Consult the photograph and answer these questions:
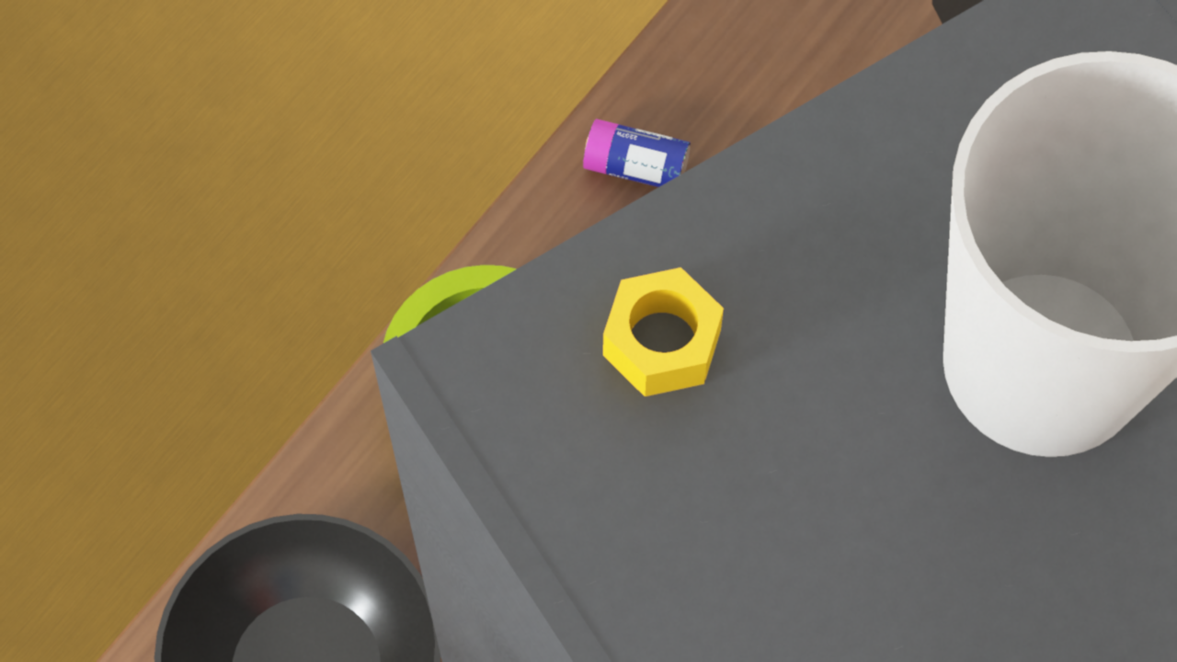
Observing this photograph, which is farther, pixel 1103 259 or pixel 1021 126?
pixel 1103 259

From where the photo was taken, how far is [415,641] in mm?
1065

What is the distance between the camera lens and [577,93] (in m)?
2.126

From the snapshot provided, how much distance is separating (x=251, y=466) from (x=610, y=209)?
87.9 centimetres

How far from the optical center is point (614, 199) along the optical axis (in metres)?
1.177

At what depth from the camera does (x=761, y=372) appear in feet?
2.302

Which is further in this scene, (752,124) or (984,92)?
(752,124)

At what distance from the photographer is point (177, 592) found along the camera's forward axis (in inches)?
41.61

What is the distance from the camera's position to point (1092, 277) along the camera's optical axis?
703 millimetres

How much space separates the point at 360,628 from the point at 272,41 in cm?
115.7

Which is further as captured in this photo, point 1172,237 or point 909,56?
point 909,56

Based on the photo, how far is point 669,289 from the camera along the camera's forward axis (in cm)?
69.4

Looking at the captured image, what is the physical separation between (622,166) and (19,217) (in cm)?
105.7

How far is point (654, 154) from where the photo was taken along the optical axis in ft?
3.802

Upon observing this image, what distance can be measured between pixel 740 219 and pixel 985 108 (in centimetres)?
12.8

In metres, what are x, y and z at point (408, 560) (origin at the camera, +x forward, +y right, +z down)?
(1.063, -0.083, 0.106)

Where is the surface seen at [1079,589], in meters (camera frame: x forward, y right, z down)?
(0.674, 0.144, 0.076)
